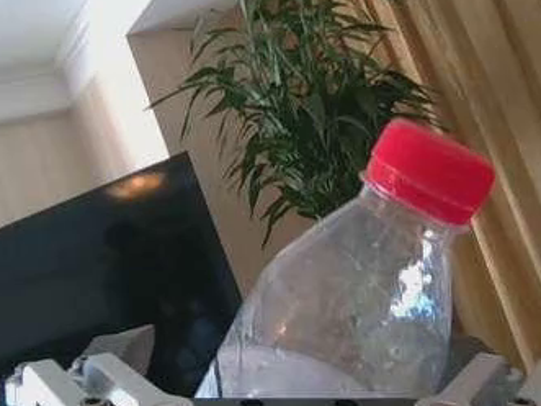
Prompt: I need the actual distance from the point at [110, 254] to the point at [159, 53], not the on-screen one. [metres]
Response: 0.95

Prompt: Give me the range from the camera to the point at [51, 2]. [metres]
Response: 2.86

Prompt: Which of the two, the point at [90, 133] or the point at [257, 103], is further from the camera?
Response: point at [90, 133]

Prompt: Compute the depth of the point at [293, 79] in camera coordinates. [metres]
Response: 2.05

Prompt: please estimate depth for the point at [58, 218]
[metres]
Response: 2.56

